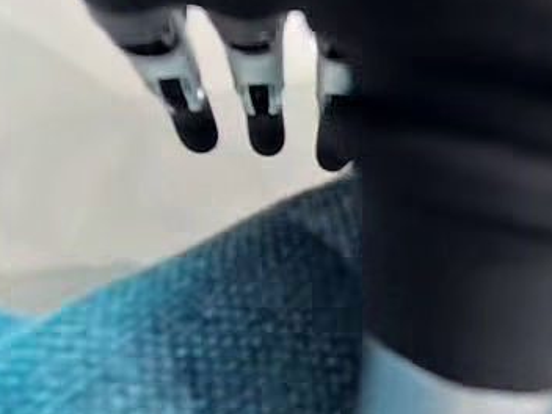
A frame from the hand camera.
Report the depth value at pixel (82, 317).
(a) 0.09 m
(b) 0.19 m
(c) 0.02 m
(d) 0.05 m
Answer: a
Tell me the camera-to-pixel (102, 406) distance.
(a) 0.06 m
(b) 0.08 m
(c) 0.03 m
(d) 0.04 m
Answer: b
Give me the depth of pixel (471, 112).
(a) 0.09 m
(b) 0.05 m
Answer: b
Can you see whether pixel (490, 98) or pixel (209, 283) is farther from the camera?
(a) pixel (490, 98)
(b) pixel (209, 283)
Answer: b
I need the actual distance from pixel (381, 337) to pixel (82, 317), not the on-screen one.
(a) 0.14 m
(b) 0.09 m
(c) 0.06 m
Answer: c
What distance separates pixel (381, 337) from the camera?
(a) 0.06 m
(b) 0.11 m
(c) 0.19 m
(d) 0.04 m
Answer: a
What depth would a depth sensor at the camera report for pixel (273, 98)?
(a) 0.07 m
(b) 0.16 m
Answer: b
